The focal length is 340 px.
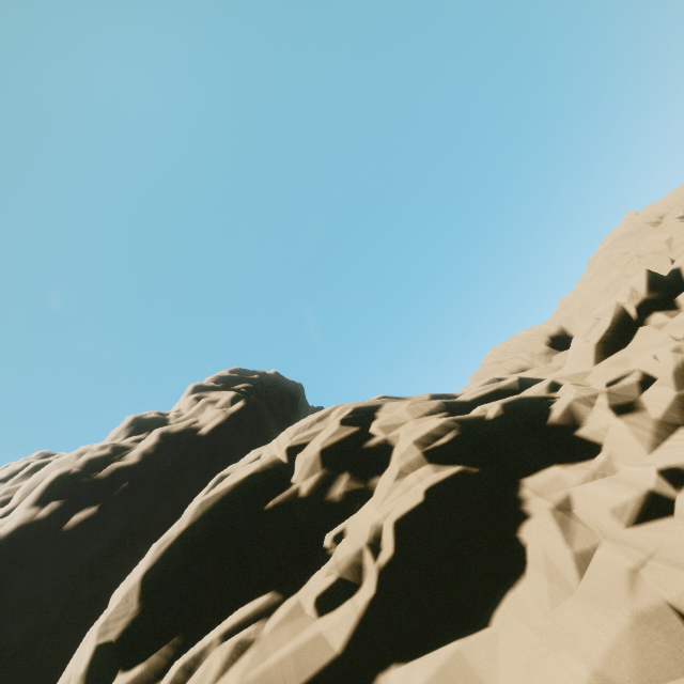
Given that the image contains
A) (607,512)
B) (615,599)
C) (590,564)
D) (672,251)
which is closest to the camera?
(615,599)

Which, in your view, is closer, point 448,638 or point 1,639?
point 448,638

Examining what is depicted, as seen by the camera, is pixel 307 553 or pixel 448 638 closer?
pixel 448 638

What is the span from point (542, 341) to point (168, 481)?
102ft

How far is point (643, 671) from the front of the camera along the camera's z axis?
5449 mm

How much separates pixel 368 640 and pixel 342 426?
7064 mm

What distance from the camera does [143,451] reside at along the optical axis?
29281 mm

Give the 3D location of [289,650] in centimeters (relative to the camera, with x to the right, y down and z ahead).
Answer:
(-126, 734, 814)

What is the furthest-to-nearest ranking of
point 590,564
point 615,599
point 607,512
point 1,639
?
point 1,639 → point 607,512 → point 590,564 → point 615,599

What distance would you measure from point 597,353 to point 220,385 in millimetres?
39626

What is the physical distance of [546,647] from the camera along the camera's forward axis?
6375 millimetres

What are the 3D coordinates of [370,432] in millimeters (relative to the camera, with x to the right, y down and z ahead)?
(1122, 3579, 13555)

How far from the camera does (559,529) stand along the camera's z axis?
7.99 m

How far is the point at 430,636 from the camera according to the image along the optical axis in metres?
7.80

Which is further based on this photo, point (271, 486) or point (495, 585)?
point (271, 486)

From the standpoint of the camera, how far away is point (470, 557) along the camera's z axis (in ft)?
28.7

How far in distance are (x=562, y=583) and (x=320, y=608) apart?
18.8ft

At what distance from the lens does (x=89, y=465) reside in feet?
94.3

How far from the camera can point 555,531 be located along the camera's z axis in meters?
7.96

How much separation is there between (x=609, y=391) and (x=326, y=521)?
9.92 metres

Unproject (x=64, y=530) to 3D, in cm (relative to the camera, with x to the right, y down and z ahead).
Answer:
(-1888, 1284, 2328)

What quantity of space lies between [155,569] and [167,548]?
622mm

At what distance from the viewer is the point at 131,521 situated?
24672mm
